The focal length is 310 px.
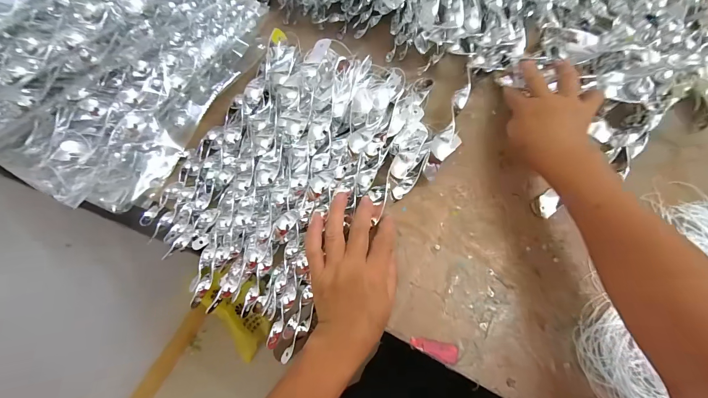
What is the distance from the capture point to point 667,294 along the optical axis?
232mm

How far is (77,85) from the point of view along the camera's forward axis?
0.300 m

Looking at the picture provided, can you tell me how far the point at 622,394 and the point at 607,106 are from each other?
35.2 cm

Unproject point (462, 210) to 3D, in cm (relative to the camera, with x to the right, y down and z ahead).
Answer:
(13.2, 1.4, 37.5)

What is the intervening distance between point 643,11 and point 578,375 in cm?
51.2

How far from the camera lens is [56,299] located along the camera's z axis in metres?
0.540

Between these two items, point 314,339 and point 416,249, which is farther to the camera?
point 416,249

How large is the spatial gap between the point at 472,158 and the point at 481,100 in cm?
9.5

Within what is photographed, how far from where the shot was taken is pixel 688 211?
37.7cm

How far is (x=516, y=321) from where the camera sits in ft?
1.078

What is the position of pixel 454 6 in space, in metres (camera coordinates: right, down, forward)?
(0.136, -0.262, 0.419)

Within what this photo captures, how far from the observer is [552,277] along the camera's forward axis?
0.346m

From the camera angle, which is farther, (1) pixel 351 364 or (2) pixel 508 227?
(2) pixel 508 227

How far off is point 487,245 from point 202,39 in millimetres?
412

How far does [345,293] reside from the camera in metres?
0.293

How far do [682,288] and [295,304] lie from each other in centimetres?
31.6

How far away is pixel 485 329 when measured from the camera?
1.061 feet

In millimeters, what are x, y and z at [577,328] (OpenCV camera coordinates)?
(235, 137, 326)

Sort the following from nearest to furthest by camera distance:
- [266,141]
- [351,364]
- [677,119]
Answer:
1. [351,364]
2. [266,141]
3. [677,119]

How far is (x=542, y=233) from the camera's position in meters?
0.365

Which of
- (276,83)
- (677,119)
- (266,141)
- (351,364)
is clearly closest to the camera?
(351,364)

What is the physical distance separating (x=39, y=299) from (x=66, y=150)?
1.287 ft

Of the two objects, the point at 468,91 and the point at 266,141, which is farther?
the point at 468,91
